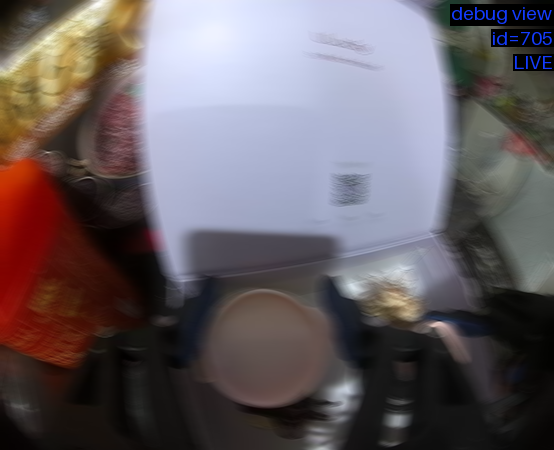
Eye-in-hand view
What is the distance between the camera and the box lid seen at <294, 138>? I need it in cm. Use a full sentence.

In this image, the depth of the box lid seen at <294, 138> is roughly 10.1 cm.

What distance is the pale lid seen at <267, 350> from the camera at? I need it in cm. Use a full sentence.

The pale lid seen at <267, 350> sits 8.2 cm from the camera.

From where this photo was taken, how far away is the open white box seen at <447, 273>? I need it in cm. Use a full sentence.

The camera is separated from the open white box seen at <447, 273> by 14.1 cm.

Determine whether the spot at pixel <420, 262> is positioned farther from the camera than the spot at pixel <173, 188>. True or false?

True

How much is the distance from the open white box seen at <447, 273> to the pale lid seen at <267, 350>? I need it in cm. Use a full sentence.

Between the open white box seen at <447, 273> and the pale lid seen at <267, 350>, the distance is 17.5 cm.

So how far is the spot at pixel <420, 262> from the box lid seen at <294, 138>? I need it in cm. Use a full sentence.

The spot at pixel <420, 262> and the box lid seen at <294, 138> sit about 17.9 cm from each other.

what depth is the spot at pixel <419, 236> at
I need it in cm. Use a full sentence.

The depth of the spot at pixel <419, 236> is 15.0 cm.

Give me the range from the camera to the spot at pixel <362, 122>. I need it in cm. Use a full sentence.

The estimated depth of the spot at pixel <362, 122> from the camera is 10.4 cm.

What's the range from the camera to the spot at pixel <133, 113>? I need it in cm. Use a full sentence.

The picture puts the spot at pixel <133, 113> at a depth of 10.3 cm.

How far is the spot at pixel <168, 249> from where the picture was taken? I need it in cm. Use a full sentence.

Looking through the camera, the spot at pixel <168, 249> is about 11.0 cm away.

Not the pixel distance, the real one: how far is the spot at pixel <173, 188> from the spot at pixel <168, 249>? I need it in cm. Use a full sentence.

The Euclidean distance from the spot at pixel <173, 188> to the spot at pixel <168, 249> measures 3.6 cm.

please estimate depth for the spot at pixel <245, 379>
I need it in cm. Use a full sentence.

The spot at pixel <245, 379> has a depth from the camera of 7.3 cm.

